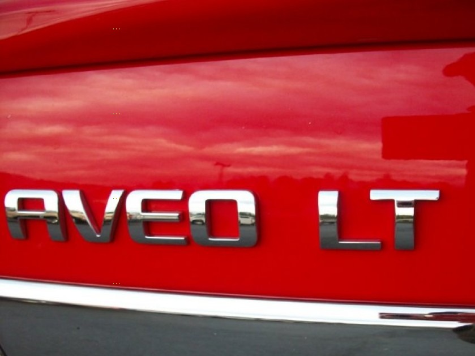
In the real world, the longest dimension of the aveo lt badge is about 21.0 centimeters.
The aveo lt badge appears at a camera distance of 36.5 centimeters.
